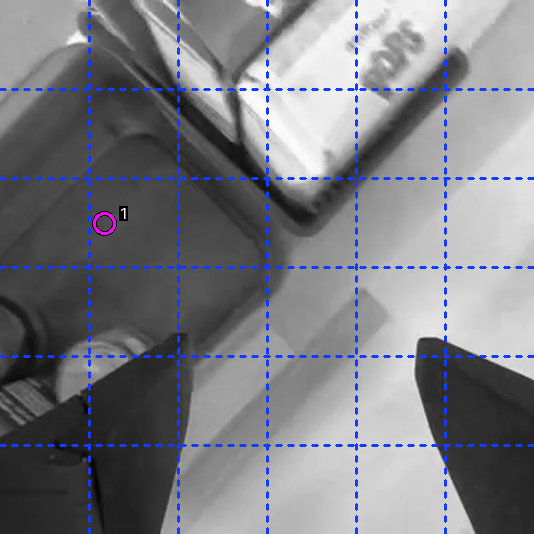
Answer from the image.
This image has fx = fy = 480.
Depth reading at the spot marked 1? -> 27.5 cm.
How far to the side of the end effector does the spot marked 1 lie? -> Left by 10.1 cm.
